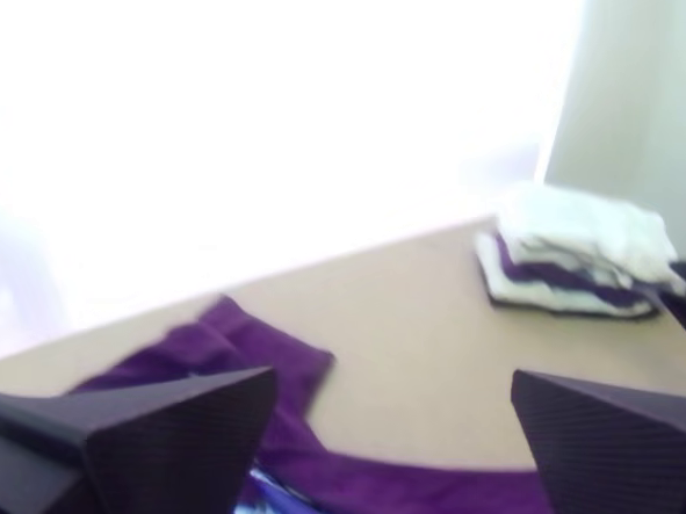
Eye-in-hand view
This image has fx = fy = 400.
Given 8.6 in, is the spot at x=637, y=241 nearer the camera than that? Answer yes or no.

no

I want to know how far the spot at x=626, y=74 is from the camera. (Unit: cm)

111.5

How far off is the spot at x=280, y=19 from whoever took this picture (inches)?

21.3

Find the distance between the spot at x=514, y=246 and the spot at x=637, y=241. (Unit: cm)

22.0

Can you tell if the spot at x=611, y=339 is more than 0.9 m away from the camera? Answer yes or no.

no

